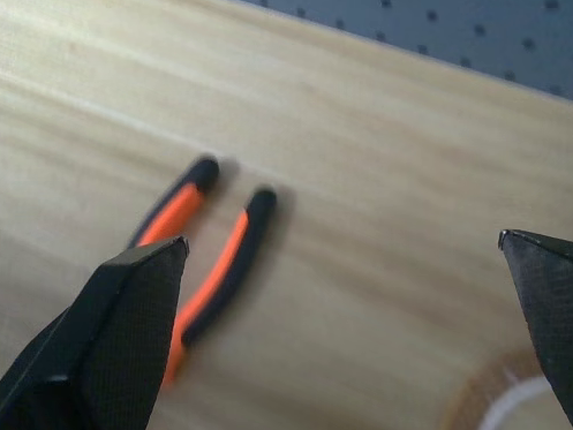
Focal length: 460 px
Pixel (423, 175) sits 23.8 centimeters from the camera.
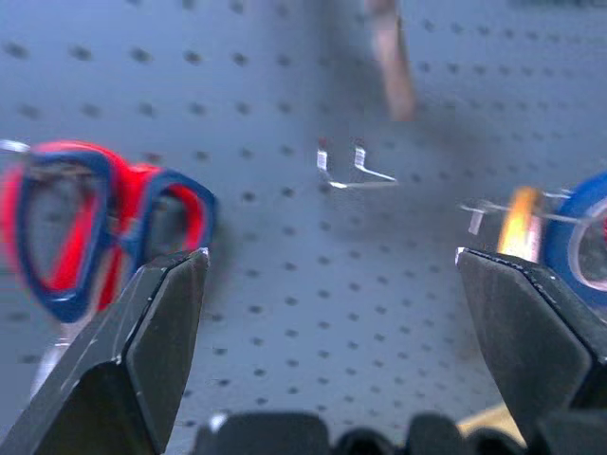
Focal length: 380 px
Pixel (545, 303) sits 7.3 centimeters from the camera.
